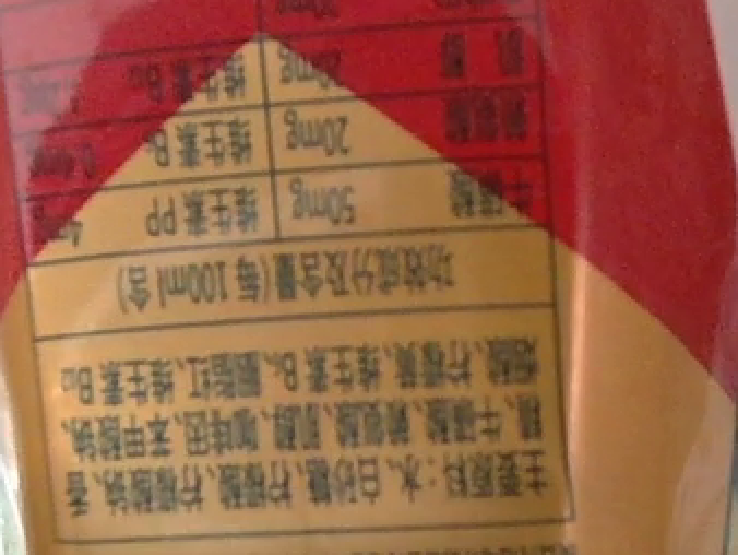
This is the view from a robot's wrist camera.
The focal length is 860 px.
What's the z-distance of the surface at column 60, row 405 from the camera in cm? No need to be exact. 6
Checking: how far is the surface at column 483, row 521 from my camera right now in cm? No need to be exact. 5
Measure the straight-line distance from the surface at column 675, row 57 to the surface at column 483, row 521. Answer in cm. No need to be exact. 3
camera to the surface at column 675, row 57 distance pls
Answer in cm. No need to be exact. 6
Measure how far the red-and-gold label at column 367, row 296 and the surface at column 422, row 119 are from each other. Answer in cm. No need to be exact. 1
What depth does the camera see the red-and-gold label at column 367, row 296 at in cm? No need to be exact. 5
Estimate the distance that separates the surface at column 562, row 20 and the surface at column 60, row 405. Answer in cm. No need to be exact. 4
Checking: how far is the surface at column 343, row 138 from the surface at column 691, row 88 in cm? No need to be exact. 2
